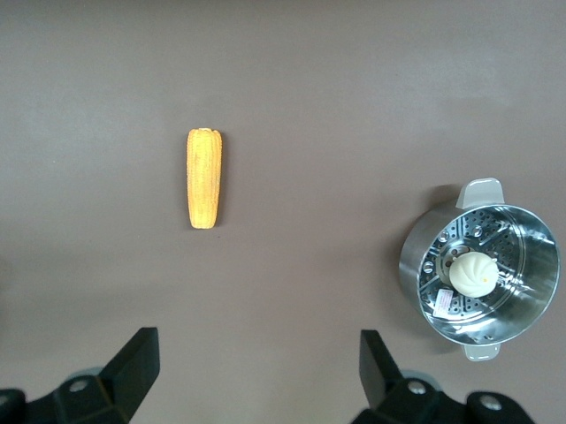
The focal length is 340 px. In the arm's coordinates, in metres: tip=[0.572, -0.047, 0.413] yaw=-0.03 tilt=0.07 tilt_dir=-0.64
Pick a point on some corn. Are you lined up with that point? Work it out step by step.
Corn: pixel (204, 179)
Going straight down, the gripper lands at: (262, 211)
Error right in the image ≈ -0.084 m
Error up in the image ≈ 0.057 m
Image right, in the arm's axes = (cos(yaw), sin(yaw)) = (cos(-0.03), sin(-0.03)) = (1.000, -0.030)
Image up, in the arm's axes = (-sin(yaw), cos(yaw)) = (0.030, 1.000)
Move = error right * image right + error up * image up = -0.084 * (1.000, -0.030) + 0.057 * (0.030, 1.000) = (-0.082, 0.060) m
Target = tip + move = (0.572, -0.047) + (-0.082, 0.060) = (0.490, 0.013) m
Length of the move = sqrt((-0.082)^2 + 0.060^2) = 0.102 m
Lined up (within 0.02 m)? 0.102 >= 0.02, so no
